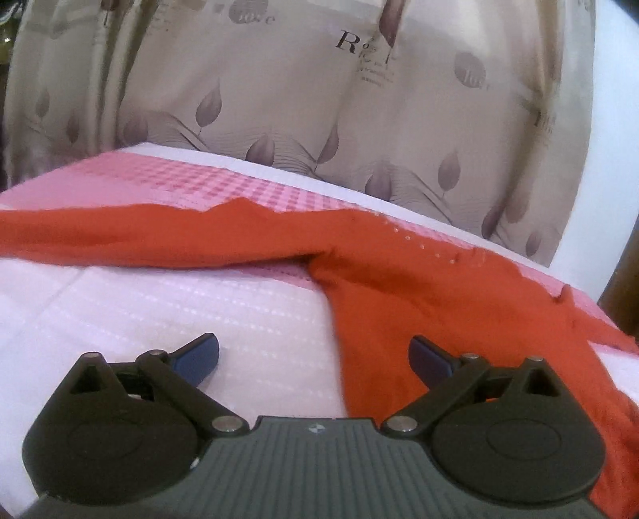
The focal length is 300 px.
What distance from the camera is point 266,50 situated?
462mm

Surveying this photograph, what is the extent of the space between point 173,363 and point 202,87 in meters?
0.59

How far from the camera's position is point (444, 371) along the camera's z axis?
3.87 inches

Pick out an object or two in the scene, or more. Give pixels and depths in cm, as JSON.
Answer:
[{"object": "garment", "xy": [399, 304], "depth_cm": 22.6}, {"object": "pale pink woven bed cover", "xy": [160, 304], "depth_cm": 17.3}]

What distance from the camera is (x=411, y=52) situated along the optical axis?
17.67 inches

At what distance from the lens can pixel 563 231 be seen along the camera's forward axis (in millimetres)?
596

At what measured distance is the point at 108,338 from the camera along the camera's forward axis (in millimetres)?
134

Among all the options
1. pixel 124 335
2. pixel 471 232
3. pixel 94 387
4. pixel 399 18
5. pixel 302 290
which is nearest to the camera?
pixel 94 387

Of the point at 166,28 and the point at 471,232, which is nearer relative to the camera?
the point at 166,28

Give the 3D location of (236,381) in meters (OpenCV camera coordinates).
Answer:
(-0.042, 0.061, 0.146)

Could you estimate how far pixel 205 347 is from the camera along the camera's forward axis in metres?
0.12

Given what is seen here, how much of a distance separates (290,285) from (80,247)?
170mm

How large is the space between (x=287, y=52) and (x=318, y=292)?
487 millimetres

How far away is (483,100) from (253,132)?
0.48 metres

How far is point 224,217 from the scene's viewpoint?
28.2 cm

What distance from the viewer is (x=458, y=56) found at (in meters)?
0.44

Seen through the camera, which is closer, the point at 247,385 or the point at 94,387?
the point at 94,387

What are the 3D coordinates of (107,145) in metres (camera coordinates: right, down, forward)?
(-0.446, -0.255, 0.486)
